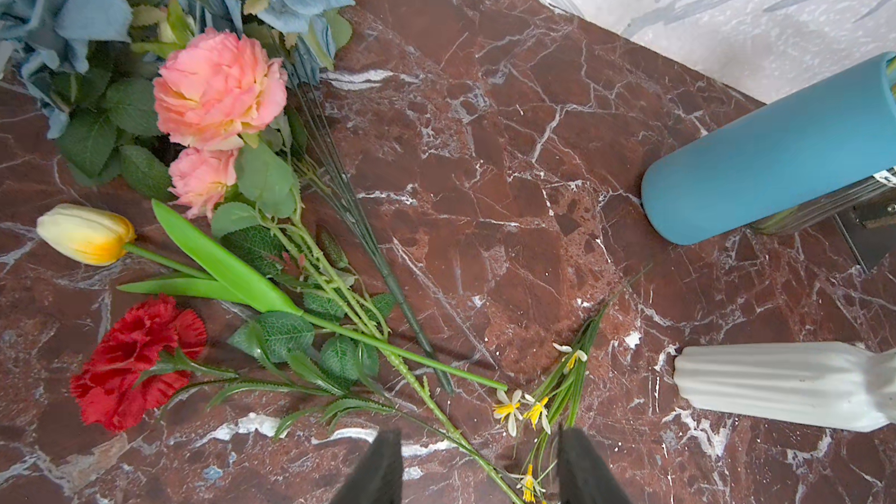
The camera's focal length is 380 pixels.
1. Sweeping left in the camera image, does the gripper travel toward or away from the red carnation? Answer in JSON.
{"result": "toward"}
2. If the picture were mirrored top-to-bottom, would the pink flower @ (218, 88) then sit nearer the bottom edge than the white vase? Answer in JSON.
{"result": "yes"}
3. If paint floods the photo upward from the bottom, does the red carnation stay clear of it longer than the pink flower @ (218, 88)? Answer in JSON.
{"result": "no"}
4. If the white vase and the pink flower @ (218, 88) traded places, would the white vase end up to the left or right of the pink flower @ (218, 88)? Answer in JSON.
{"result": "left"}
5. If the white vase had been mistakenly moved to exactly where the red carnation is, which way would it need to go back in the image, left or right? Answer in JSON.
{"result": "right"}
6. Because of the pink flower @ (218, 88), which side of the frame is the risky lane, left or right? Answer in JSON.
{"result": "left"}
